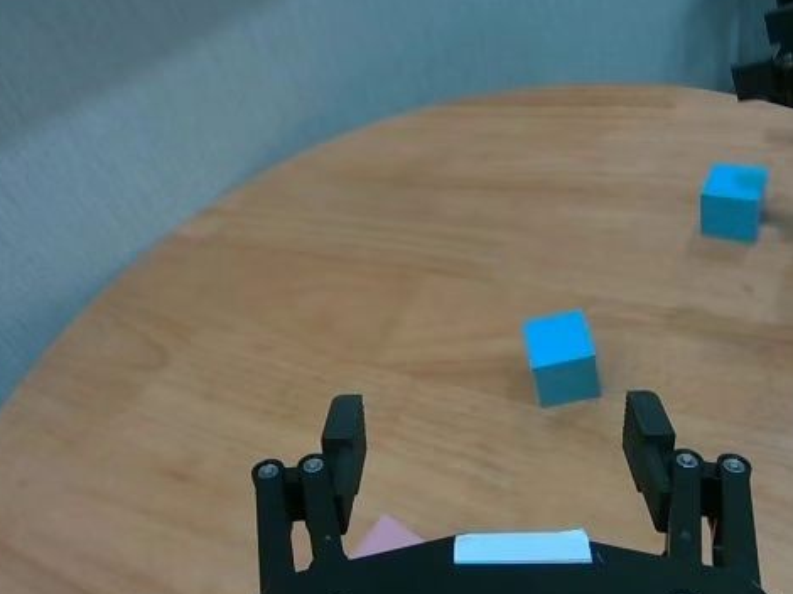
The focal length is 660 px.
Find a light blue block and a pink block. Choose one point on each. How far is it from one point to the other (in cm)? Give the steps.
Light blue block: pixel (555, 338), depth ≈ 31.1 cm
Pink block: pixel (387, 529), depth ≈ 25.7 cm
Difference in the image plane ≈ 9.9 cm
Depth difference = 31.1 − 25.7 = 5.4 cm
Total distance = √(difference in the image plane² + depth difference²) = √(9.9² + 5.4²) = 11.3 cm
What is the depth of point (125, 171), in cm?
49.0
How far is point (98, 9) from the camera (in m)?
0.447
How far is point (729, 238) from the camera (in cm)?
37.5
